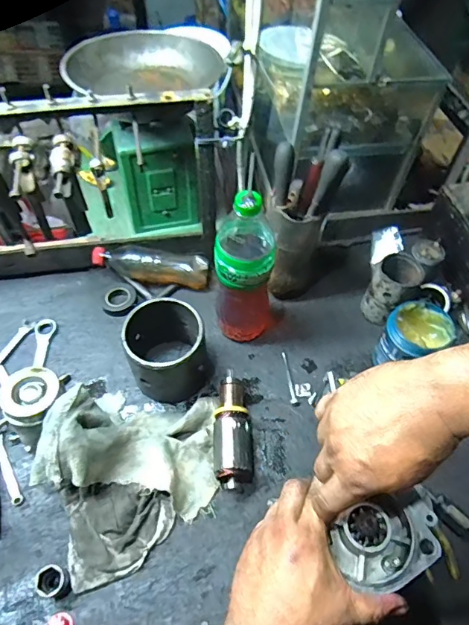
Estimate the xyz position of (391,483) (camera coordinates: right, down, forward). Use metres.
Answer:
(0.120, 0.131, 0.348)

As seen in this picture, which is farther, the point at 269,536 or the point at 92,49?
the point at 92,49

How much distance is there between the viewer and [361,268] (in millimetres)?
841

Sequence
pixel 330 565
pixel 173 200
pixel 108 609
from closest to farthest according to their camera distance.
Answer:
1. pixel 330 565
2. pixel 108 609
3. pixel 173 200

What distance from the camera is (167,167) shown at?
2.671 feet

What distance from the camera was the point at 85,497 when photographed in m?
0.567

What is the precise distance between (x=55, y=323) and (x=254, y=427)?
14.29 inches

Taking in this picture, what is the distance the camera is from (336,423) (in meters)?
0.377

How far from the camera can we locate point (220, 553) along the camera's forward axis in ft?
1.850

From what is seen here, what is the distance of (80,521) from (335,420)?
370mm

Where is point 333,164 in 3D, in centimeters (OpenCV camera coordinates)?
(12.6, -18.7, 57.6)

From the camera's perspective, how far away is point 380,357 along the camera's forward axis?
2.255 feet

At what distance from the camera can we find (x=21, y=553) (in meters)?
0.561

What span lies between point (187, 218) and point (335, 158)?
0.401m

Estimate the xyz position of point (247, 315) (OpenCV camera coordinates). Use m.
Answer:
(0.020, 0.004, 0.688)

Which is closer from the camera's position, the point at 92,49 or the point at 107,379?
the point at 107,379

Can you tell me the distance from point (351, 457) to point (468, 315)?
19.46 inches

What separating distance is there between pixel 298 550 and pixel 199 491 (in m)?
0.213

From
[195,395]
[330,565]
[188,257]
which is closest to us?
[330,565]

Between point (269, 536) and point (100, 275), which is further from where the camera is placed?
point (100, 275)

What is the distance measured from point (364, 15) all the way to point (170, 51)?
330 millimetres

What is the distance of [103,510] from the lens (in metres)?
0.561

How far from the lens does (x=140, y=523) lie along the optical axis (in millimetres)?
563
